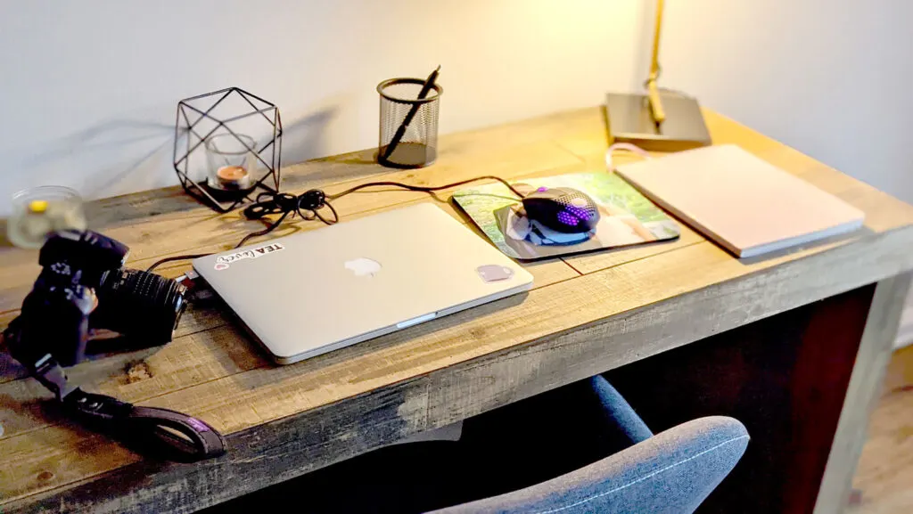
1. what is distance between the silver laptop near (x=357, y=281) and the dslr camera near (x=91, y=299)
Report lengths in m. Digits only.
0.30
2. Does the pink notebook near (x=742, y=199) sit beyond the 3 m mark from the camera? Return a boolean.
false
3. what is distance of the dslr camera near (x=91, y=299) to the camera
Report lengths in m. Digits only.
1.18
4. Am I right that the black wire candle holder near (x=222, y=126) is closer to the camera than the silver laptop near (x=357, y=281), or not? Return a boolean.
false
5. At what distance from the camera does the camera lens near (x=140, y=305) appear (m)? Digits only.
1.27
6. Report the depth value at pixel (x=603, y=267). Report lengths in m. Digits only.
1.45
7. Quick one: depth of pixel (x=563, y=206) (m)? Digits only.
1.47
